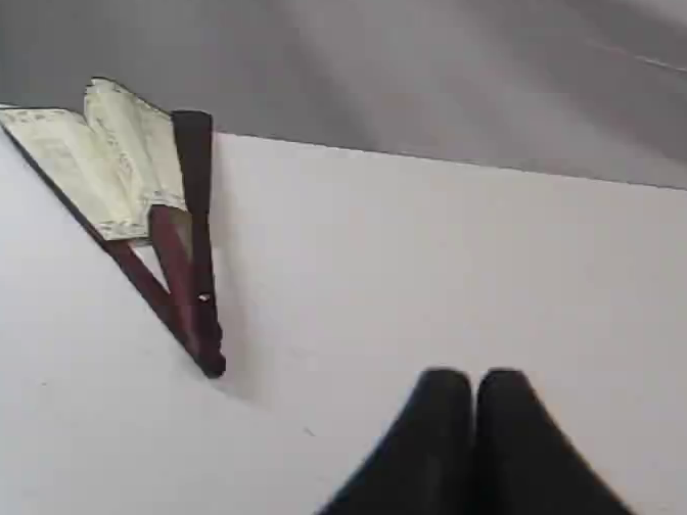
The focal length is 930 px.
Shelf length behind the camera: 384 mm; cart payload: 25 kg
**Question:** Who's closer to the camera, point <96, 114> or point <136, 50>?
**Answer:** point <96, 114>

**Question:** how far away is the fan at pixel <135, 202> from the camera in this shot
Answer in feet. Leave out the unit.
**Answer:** 1.9

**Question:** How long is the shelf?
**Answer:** The shelf is 384 mm long.

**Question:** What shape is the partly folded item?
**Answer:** Narrow wedge, like a V

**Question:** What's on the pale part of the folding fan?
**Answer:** It has pleats and small dark markings along its edges.

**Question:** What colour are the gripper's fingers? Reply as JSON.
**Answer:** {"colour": "black"}

